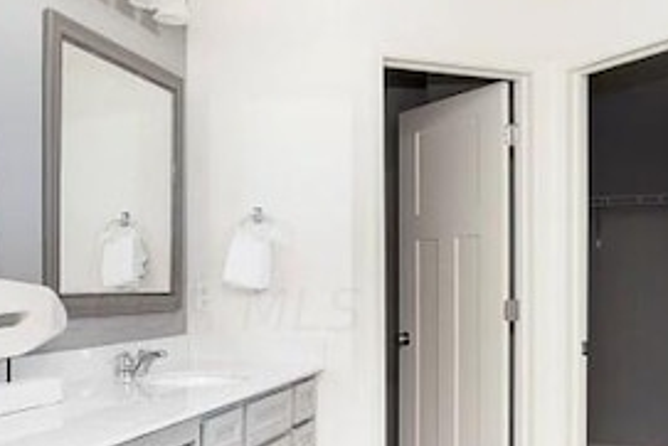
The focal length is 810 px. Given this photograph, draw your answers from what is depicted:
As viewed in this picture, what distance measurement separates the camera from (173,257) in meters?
3.03

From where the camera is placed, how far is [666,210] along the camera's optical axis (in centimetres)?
563

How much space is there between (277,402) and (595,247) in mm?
3760

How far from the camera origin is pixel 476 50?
3.35 metres

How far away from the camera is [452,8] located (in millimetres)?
3308

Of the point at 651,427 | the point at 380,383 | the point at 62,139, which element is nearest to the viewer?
the point at 62,139

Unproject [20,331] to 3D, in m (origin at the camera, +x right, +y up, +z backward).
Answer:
(-0.75, -0.26, -1.83)

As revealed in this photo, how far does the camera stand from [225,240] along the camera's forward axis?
10.3 ft

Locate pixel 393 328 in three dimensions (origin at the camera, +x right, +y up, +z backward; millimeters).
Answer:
(290, -556, -4239)

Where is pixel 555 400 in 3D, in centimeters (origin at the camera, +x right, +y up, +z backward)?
(86, -71, -333)

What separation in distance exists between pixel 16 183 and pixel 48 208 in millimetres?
144

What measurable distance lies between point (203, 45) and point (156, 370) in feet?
4.27

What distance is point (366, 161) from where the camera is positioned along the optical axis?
306cm

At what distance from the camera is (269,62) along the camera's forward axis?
3.15 metres

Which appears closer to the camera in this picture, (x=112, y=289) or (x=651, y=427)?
(x=112, y=289)

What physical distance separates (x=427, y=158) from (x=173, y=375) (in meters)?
1.72

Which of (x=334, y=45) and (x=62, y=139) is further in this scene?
(x=334, y=45)

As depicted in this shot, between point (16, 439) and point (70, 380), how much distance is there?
2.63ft

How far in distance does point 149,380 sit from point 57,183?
718 millimetres

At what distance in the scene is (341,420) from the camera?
2982mm

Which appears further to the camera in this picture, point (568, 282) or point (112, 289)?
point (568, 282)

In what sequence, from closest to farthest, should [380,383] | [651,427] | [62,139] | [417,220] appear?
[62,139] < [380,383] < [417,220] < [651,427]

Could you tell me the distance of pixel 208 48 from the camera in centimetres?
322
